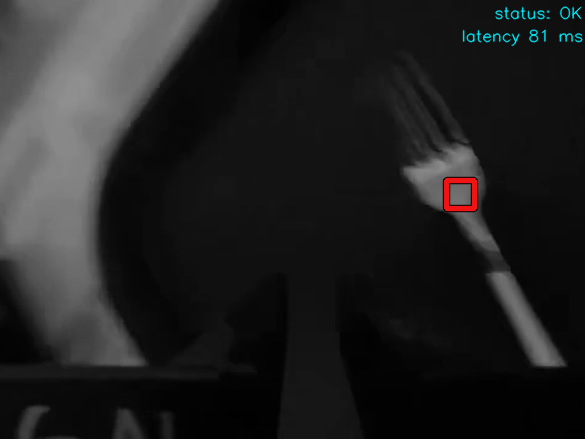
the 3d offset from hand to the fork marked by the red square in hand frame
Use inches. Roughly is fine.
right: 2 inches, up: 1 inch and forward: 2 inches

